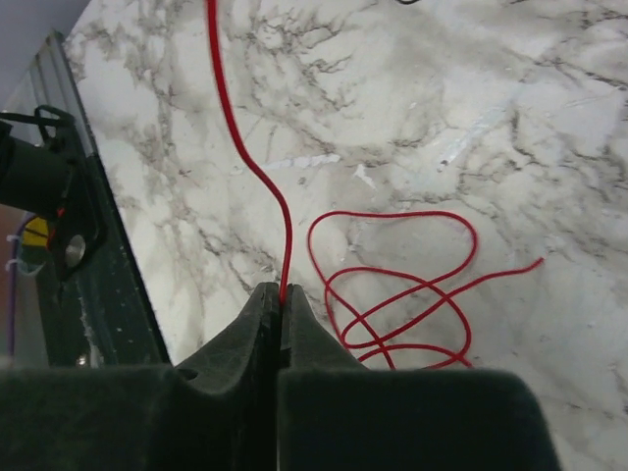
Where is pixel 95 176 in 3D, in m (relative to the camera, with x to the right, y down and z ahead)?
(-0.209, -0.057, 0.398)

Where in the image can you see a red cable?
[248, 158]

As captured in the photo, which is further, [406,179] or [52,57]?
[52,57]

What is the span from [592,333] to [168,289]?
9.85 inches

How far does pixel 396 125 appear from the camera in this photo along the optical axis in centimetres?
22.9

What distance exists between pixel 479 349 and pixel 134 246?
0.877 feet

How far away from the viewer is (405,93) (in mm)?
230

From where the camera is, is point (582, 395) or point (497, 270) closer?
point (582, 395)

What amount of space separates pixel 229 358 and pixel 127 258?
0.952ft

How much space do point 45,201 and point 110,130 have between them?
0.090 metres

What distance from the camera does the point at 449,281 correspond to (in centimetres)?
19.3

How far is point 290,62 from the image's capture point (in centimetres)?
28.7

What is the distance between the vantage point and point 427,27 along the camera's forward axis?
0.764 feet

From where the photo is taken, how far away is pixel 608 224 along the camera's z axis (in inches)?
6.50

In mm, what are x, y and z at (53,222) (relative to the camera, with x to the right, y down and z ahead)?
(-257, -13, 409)

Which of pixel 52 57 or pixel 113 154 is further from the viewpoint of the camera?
pixel 52 57

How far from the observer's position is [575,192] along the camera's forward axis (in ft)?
0.571

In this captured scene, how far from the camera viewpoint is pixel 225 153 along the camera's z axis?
0.301 m
